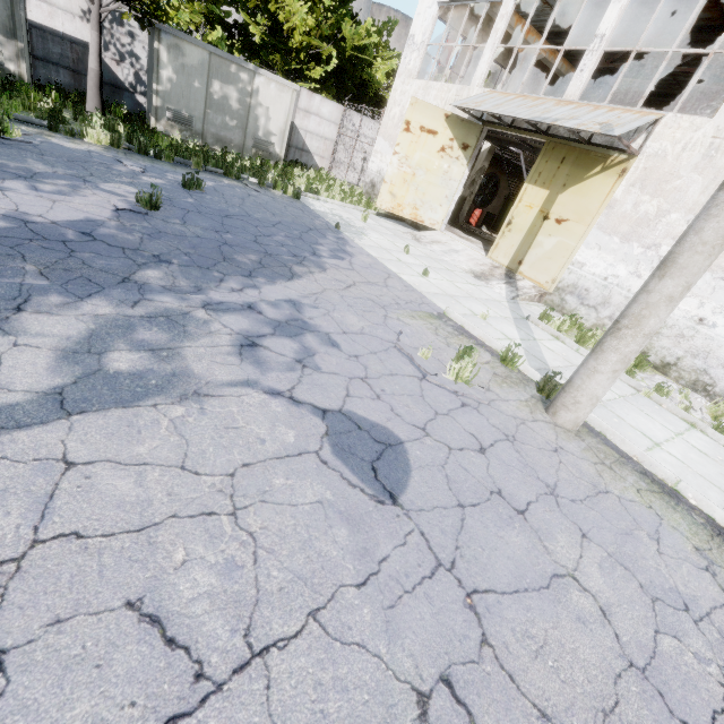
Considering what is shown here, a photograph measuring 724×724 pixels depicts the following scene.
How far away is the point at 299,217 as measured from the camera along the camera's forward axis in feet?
34.1

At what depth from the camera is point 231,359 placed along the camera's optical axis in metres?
3.82

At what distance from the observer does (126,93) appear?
15984 millimetres

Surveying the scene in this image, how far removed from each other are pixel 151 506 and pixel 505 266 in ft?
42.4

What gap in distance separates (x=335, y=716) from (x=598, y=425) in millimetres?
5078

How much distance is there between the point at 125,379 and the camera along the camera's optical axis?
3092mm

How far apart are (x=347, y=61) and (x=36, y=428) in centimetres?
2581

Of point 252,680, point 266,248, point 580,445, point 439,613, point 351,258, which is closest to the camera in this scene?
point 252,680

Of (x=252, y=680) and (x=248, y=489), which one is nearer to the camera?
(x=252, y=680)

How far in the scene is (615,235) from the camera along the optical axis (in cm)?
998

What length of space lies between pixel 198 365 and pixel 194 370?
9cm

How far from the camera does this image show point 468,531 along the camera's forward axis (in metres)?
2.96

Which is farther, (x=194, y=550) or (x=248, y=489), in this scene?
(x=248, y=489)

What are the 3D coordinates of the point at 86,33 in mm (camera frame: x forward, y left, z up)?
(14430, 10980, 13099)

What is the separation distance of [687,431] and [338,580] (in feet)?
23.9

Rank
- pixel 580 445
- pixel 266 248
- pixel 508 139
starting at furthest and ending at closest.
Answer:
pixel 508 139, pixel 266 248, pixel 580 445

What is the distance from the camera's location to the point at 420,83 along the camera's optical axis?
15.7 m

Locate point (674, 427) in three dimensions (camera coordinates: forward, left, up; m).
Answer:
(6.45, -5.57, -1.16)

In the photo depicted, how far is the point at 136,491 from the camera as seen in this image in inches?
91.7

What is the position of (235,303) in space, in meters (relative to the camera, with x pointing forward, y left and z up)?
(4.87, 1.70, 0.78)

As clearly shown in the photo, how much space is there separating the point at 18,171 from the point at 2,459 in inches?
264

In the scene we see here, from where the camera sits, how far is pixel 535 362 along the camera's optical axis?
6.84 m

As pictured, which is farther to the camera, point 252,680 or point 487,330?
point 487,330
